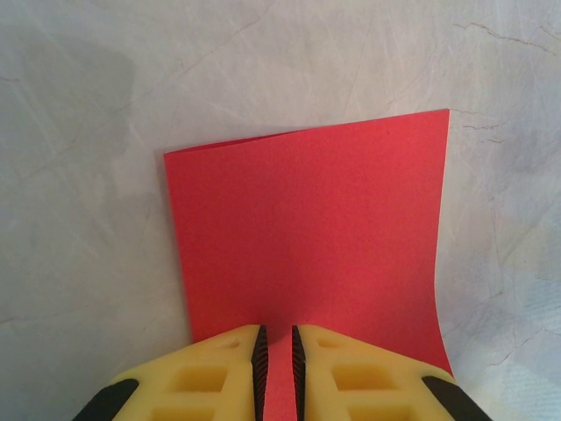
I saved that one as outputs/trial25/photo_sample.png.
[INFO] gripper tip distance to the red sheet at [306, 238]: 2.9 centimeters
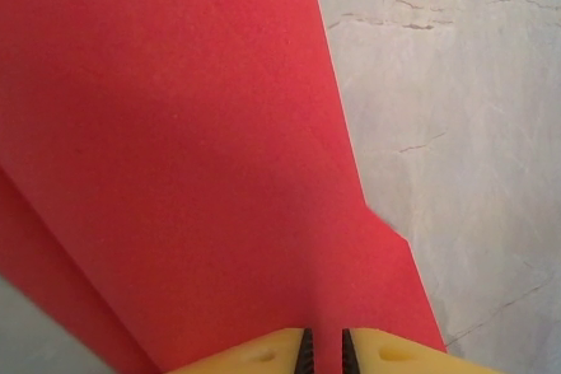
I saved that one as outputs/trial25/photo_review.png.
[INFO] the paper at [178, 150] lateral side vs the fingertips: left
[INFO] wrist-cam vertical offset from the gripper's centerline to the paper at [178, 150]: up by 4.0 centimeters
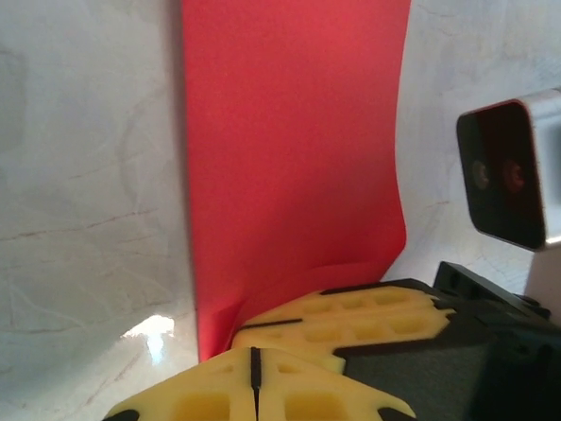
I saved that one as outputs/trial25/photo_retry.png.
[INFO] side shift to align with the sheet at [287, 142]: right by 1.0 centimeters
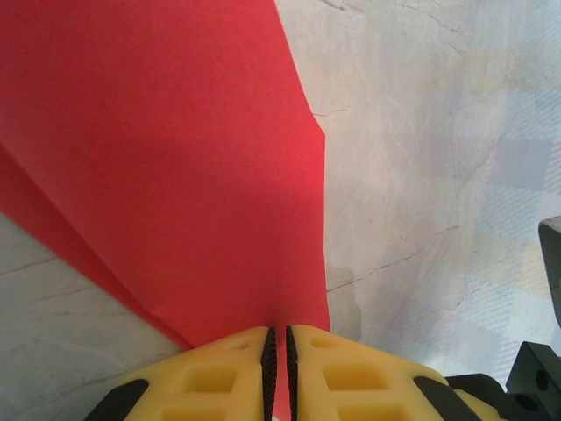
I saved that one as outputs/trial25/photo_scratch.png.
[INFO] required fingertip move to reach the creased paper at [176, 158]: left by 1.9 centimeters, then up by 5.3 centimeters, then back by 0.6 centimeters
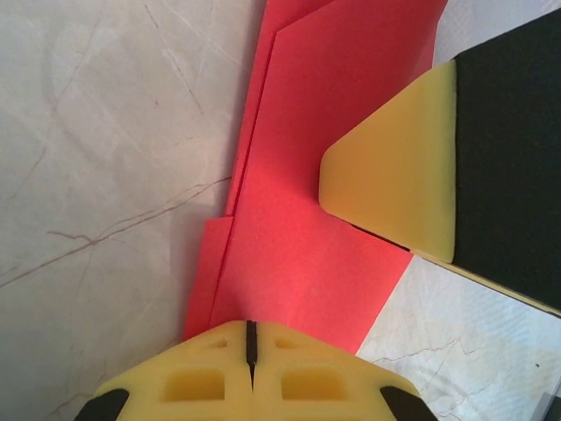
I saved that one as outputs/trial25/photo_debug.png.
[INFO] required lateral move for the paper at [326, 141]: right
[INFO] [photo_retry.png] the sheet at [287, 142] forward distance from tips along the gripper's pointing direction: 4.6 centimeters
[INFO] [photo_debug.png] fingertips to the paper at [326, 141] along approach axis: 3.5 centimeters
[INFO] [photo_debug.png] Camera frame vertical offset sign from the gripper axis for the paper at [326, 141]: up
